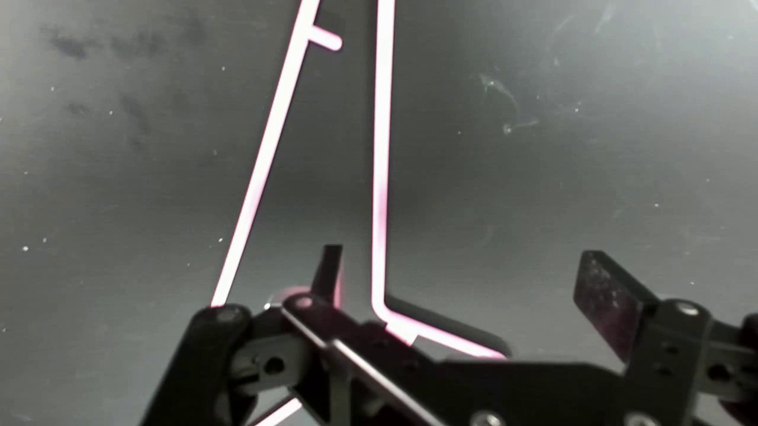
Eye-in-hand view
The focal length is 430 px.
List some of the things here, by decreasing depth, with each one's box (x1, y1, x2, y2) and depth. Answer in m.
- pink plastic rod: [371, 0, 505, 359]; 0.269 m
- pink plastic rod: [211, 0, 320, 306]; 0.203 m

